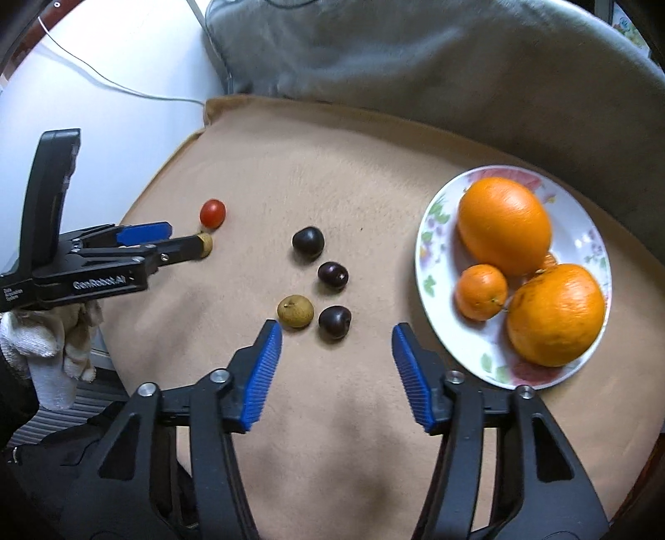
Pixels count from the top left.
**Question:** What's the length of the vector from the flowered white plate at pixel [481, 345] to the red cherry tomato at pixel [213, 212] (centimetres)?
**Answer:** 27.9

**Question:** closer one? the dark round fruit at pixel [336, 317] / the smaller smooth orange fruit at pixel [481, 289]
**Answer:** smaller smooth orange fruit

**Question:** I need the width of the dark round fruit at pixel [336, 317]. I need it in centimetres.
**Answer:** 2.3

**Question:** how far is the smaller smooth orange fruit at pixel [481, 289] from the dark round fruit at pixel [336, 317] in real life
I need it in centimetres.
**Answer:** 10.1

